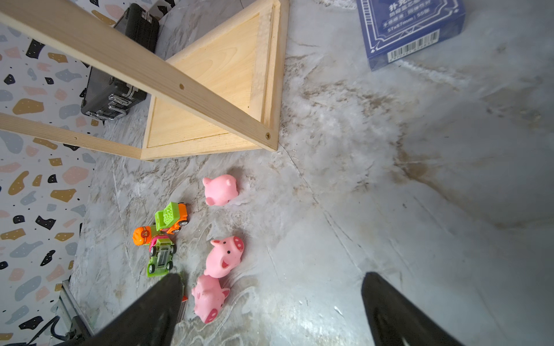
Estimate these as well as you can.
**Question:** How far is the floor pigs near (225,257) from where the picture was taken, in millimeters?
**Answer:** 201 millimeters

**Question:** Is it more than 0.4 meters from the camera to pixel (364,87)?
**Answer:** No

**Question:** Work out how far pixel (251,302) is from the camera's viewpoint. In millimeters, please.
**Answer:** 202 millimeters

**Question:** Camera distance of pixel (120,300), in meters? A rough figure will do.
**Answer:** 0.37 meters

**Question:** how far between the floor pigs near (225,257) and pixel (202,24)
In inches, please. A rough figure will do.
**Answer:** 15 inches

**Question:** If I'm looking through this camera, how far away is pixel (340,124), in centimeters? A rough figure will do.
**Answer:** 18 centimeters

